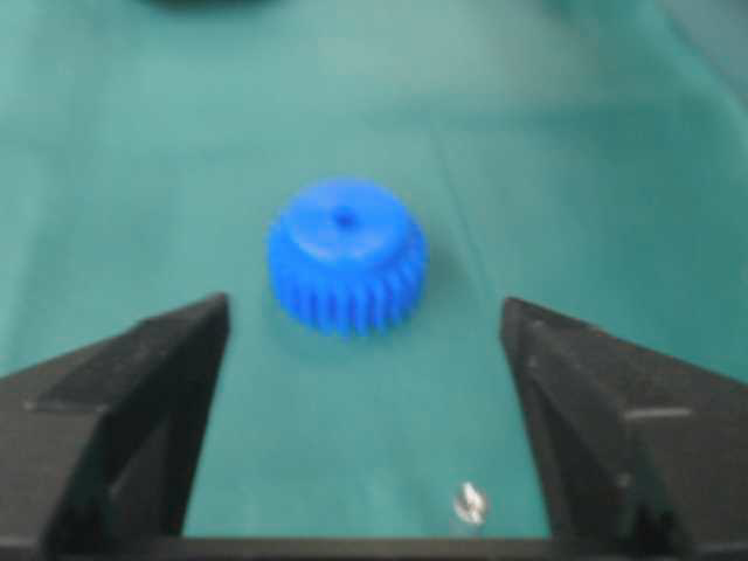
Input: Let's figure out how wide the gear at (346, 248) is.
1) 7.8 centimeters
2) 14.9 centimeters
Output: 1
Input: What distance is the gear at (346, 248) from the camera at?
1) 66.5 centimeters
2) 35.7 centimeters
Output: 2
